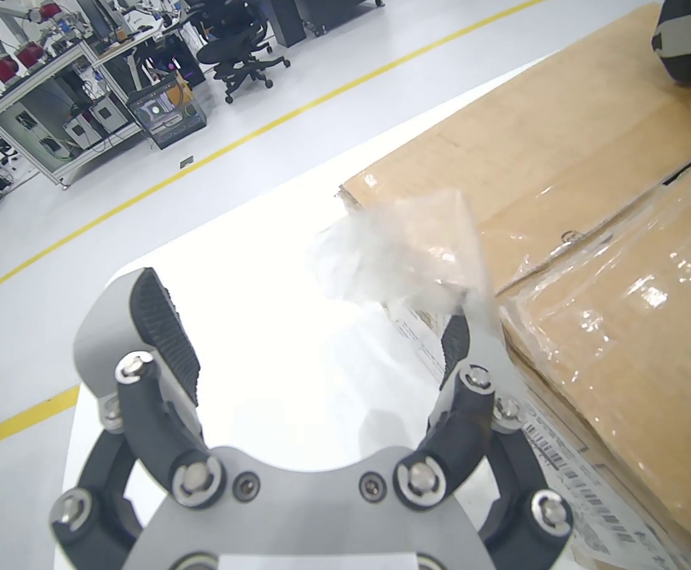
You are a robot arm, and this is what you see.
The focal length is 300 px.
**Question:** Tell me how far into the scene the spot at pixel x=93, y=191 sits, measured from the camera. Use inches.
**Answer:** roughly 88.0 inches

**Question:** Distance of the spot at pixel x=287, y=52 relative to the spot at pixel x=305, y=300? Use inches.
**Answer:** roughly 135.8 inches

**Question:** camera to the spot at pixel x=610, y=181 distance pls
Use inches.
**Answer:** roughly 5.3 inches

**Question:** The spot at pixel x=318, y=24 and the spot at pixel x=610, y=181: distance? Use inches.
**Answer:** roughly 147.8 inches

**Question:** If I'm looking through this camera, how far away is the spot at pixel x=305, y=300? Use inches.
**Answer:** roughly 14.0 inches

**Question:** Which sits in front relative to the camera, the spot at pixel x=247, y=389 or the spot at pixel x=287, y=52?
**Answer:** the spot at pixel x=247, y=389

